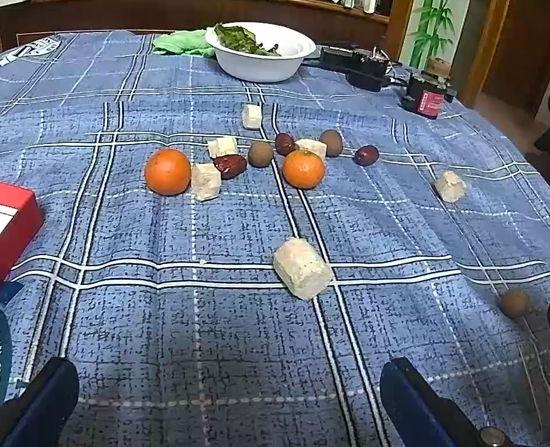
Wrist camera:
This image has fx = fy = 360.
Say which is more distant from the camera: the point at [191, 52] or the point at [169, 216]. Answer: The point at [191, 52].
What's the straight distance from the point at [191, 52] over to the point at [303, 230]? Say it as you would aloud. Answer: Four hundred four millimetres.
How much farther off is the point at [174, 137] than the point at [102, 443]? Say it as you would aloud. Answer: One hundred ninety-two millimetres.
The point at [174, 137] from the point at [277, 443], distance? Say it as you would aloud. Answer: Two hundred sixty-three millimetres.
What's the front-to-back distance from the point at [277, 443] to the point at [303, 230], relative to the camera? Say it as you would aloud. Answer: One hundred nine millimetres.
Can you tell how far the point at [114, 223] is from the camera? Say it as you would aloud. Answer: Two hundred twenty-two millimetres.
